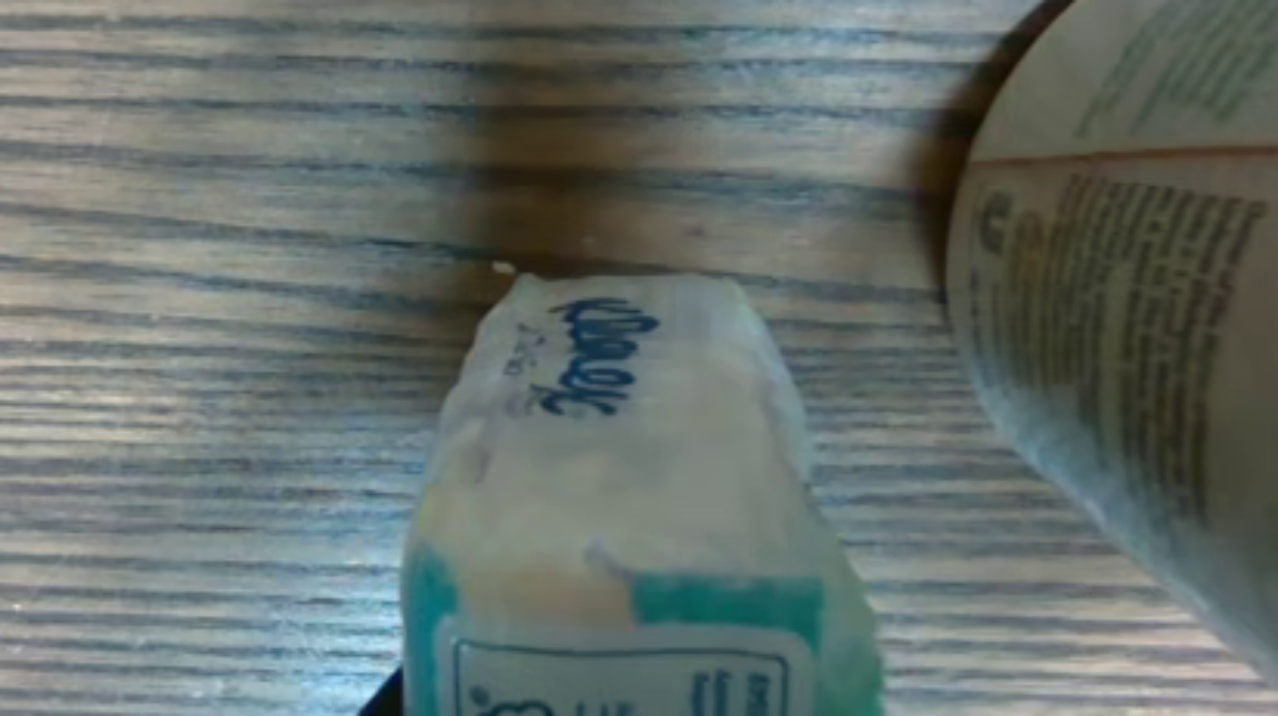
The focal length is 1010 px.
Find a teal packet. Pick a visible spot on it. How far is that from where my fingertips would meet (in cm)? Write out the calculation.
Where the fingertips would meet: at (567, 706), depth: about 9.5 cm
Teal packet: at (646, 677), depth: about 6.0 cm
Forward = object depth - fingertip depth = 6.0 - 9.5 = -3.5 cm
Right of the fingertips: about 0.5 cm
Down from the fingertips: about -1.4 cm
Straight-line distance = sqrt(forward^2 + right^2 + down^2) = sqrt((-3.5)^2 + 0.5^2 + (-1.4)^2) = 3.8 cm
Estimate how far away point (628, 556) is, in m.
0.061
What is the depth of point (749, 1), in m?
0.106
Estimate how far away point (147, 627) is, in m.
0.127
